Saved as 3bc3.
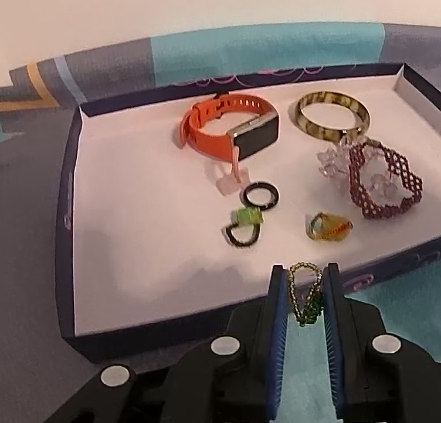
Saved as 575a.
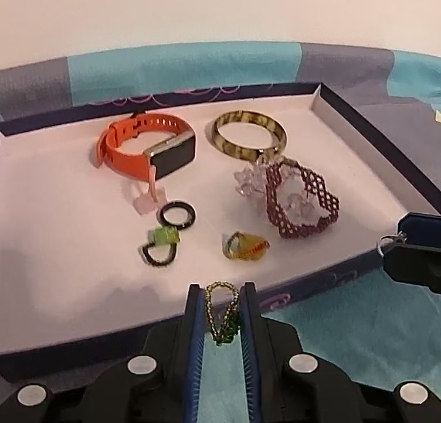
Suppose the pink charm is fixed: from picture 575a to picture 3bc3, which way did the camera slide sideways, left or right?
left

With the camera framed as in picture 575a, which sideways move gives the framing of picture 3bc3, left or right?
left

